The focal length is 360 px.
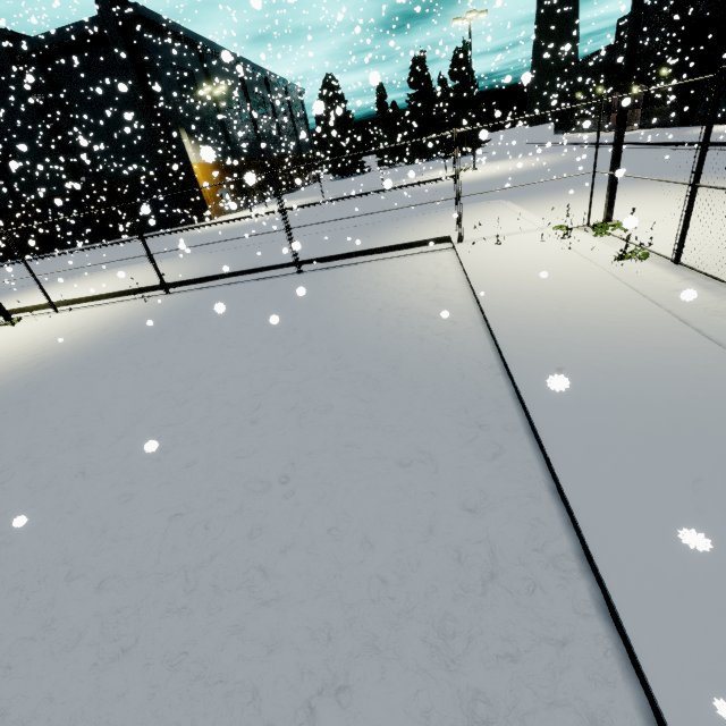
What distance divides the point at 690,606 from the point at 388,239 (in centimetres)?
1250

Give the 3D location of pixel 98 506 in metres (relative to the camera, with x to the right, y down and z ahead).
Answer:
(-3.16, 1.71, 4.33)

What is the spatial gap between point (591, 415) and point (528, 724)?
2.79m

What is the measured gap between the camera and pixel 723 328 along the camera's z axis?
472 cm

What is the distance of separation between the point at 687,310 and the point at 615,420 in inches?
114

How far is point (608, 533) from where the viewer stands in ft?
9.20

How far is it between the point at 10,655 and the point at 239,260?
1411 centimetres

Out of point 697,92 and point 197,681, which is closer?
point 197,681

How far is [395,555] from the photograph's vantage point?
123 inches

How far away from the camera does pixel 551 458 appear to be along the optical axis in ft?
11.5

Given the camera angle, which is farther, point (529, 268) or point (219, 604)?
point (529, 268)

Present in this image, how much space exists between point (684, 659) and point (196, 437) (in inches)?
208

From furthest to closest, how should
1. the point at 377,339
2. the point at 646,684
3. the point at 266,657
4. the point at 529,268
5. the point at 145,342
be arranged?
the point at 145,342, the point at 529,268, the point at 377,339, the point at 266,657, the point at 646,684

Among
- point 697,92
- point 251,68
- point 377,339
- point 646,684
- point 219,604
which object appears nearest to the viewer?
point 646,684

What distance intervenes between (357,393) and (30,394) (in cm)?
731

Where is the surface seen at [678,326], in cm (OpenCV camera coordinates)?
(437, -51, 502)

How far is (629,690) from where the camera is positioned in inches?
84.4

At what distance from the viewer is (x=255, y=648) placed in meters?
2.71

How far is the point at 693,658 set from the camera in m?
2.11

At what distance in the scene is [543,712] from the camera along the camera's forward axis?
7.00 ft

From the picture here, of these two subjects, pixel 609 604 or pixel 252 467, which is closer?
pixel 609 604

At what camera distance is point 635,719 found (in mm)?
2041

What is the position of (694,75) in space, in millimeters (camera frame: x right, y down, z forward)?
(25451, -22057, 27844)
